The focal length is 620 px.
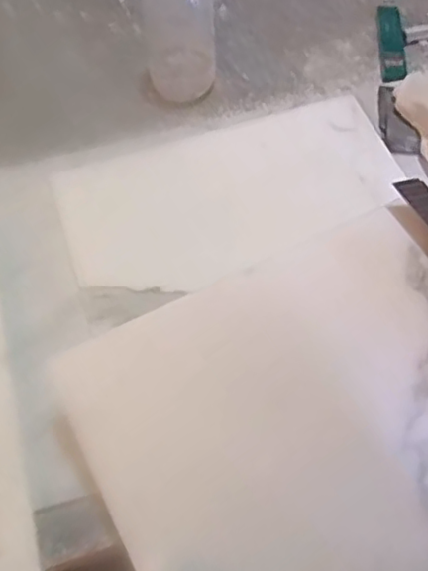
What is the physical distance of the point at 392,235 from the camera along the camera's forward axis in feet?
1.46

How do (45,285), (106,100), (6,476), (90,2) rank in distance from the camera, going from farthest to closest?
(90,2) > (106,100) > (45,285) > (6,476)

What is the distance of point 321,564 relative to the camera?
436 millimetres

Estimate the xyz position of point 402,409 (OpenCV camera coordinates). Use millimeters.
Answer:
(132, 86, 446)

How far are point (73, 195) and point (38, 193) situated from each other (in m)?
0.04

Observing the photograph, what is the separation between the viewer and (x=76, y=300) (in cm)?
49.6

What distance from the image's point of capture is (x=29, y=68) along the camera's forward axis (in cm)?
64.1

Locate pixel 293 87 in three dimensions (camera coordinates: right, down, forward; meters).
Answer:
(0.082, -0.204, 0.635)

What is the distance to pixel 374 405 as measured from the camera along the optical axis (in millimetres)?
446

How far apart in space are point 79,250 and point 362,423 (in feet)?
0.84

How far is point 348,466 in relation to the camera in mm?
443

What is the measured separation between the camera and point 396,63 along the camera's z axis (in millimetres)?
630

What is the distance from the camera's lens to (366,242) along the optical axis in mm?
444

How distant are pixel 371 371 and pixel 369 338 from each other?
0.02m

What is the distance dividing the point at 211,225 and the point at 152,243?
52mm

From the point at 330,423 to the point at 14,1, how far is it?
57.2cm

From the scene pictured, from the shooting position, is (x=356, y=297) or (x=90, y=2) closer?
(x=356, y=297)

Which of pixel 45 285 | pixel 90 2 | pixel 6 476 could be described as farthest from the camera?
pixel 90 2

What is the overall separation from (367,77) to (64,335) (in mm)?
402

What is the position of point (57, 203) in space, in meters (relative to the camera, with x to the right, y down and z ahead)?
(-0.135, -0.071, 0.531)

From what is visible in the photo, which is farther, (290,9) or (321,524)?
(290,9)

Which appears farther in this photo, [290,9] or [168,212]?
[290,9]

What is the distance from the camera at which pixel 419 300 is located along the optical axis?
44.7 cm
